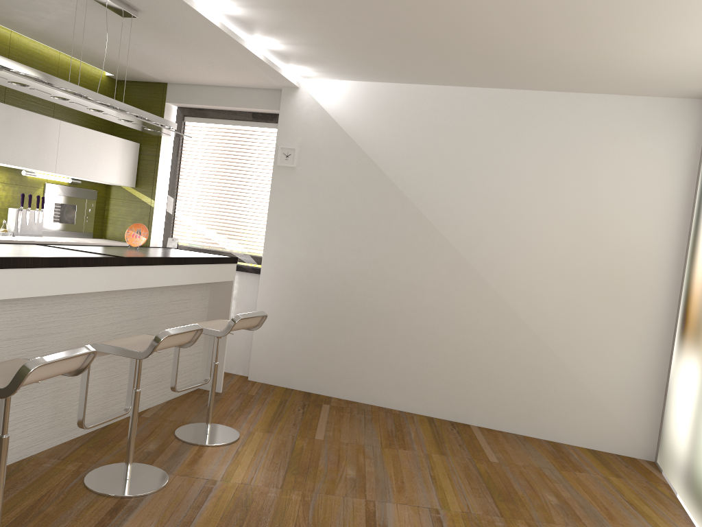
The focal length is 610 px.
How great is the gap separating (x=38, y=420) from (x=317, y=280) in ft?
8.38

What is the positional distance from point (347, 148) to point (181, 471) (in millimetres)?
3005

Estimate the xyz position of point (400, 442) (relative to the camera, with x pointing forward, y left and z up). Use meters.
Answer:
(4.36, -0.35, -1.28)

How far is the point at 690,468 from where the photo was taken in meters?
3.70

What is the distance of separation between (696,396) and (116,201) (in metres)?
5.23

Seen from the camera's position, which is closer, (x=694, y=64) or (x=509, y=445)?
(x=694, y=64)

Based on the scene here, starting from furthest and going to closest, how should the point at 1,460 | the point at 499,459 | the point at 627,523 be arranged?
the point at 499,459, the point at 627,523, the point at 1,460

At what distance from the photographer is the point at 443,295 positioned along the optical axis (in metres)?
5.06

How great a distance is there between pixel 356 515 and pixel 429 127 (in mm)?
3183

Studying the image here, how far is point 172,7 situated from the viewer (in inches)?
146

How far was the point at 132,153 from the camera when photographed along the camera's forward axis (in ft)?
19.2

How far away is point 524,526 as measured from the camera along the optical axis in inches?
128

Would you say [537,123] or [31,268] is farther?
[537,123]

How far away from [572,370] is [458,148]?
200 centimetres

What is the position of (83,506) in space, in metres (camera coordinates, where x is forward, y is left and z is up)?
(2.87, 1.27, -1.15)

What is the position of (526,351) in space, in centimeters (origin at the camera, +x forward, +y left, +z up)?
(489, -141, -71)

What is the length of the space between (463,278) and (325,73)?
6.81ft

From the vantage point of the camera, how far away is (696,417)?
371cm

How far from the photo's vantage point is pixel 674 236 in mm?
4581

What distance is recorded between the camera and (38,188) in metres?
5.23

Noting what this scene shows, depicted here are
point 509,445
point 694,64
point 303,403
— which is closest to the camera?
point 694,64

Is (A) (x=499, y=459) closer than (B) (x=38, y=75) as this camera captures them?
No

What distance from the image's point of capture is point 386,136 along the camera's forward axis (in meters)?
5.18
